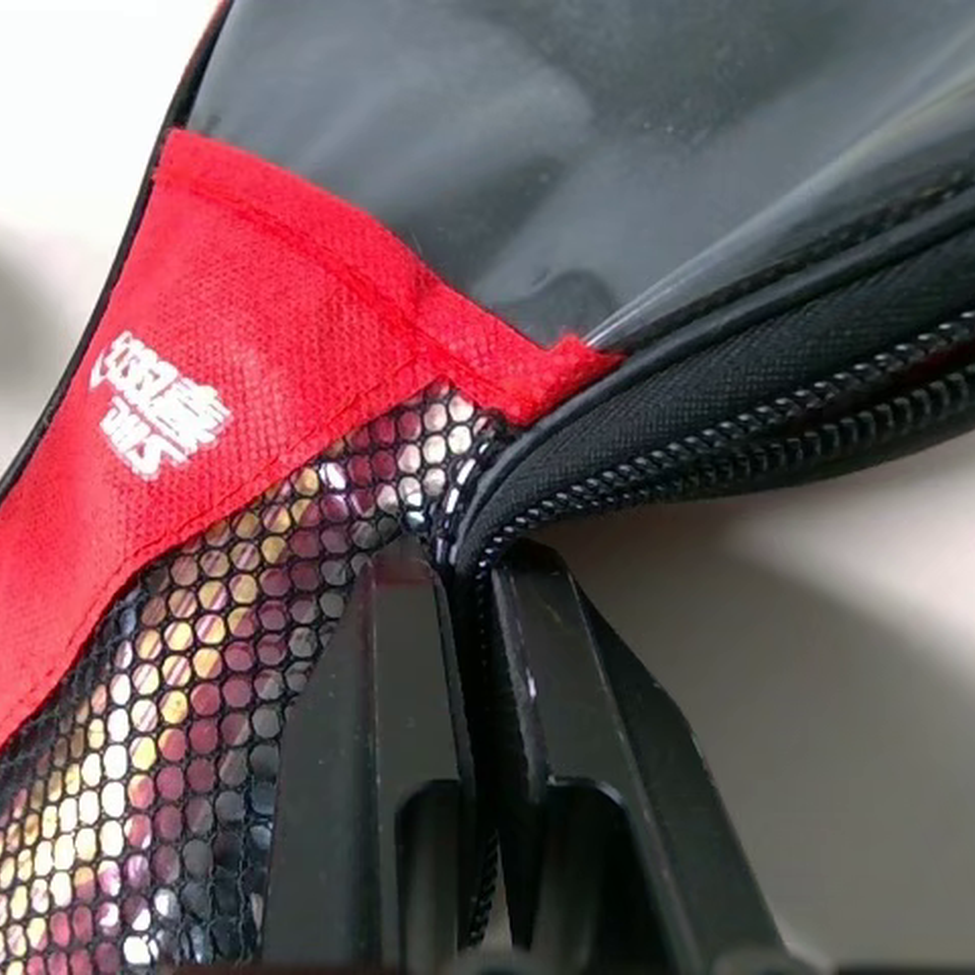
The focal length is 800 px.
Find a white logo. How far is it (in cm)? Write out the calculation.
Location: (165, 415)
Edge pixels: (117, 454), (176, 369)
Size in pixels = sqrt((176 - 117)**2 + (454 - 369)**2) = 103 px
Real size ~ 1.5 cm
Distance from the camera = focal length * real size / size in pixels = 800 * 1.5 / 103 = 11.7 cm
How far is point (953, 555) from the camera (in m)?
0.083
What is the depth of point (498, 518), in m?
0.082
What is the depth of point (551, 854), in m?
0.062
